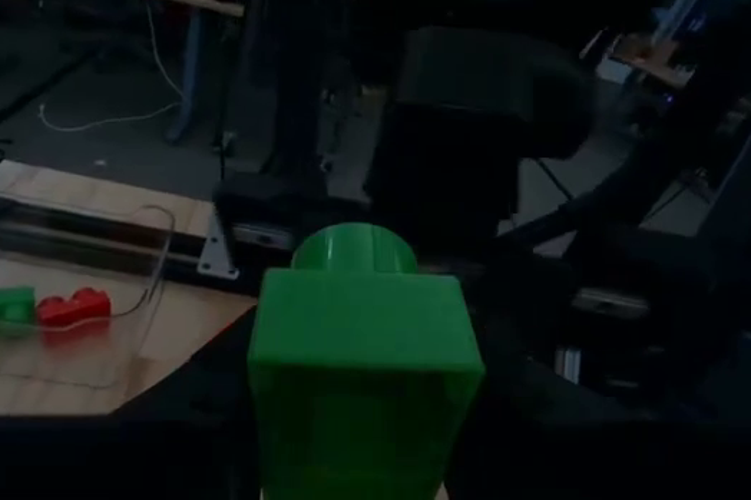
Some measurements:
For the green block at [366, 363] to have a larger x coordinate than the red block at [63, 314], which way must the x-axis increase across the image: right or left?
Right

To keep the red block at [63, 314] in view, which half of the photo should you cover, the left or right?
Right

